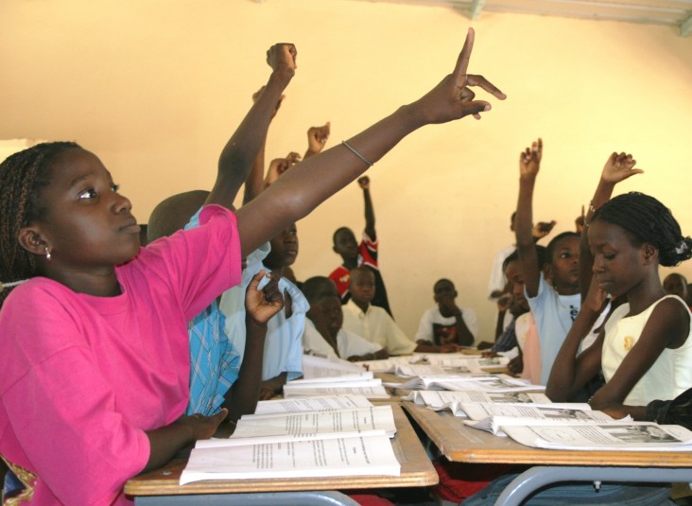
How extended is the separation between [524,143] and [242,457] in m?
5.69

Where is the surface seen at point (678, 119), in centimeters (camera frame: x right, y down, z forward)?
(296, -119, 661)

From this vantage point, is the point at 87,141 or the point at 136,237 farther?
the point at 87,141

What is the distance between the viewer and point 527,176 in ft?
9.16

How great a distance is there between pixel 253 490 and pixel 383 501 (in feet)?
1.56

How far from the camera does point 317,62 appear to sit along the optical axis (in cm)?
632

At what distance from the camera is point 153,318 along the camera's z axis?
1.32 metres

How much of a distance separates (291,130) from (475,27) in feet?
6.17

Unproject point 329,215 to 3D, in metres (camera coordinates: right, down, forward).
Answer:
(-0.14, -0.32, 6.24)

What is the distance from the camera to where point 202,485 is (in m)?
1.09

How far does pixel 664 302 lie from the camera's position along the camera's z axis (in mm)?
1937

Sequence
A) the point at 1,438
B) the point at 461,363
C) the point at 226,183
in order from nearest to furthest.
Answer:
the point at 1,438 → the point at 226,183 → the point at 461,363

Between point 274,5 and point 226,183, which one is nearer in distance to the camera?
point 226,183

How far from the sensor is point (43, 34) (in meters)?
6.00

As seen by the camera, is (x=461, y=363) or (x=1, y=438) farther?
(x=461, y=363)

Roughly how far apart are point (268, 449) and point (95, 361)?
31cm

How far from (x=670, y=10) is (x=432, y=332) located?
369cm

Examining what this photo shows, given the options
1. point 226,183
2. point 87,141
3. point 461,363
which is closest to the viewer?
point 226,183

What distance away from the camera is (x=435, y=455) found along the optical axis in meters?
2.09

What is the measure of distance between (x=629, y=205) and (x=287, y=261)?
1242mm

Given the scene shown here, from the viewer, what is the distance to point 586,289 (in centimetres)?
264

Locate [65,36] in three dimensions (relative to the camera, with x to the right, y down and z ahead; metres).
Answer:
(-2.28, -1.76, 6.03)

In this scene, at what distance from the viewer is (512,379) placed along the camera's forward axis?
2.32 metres
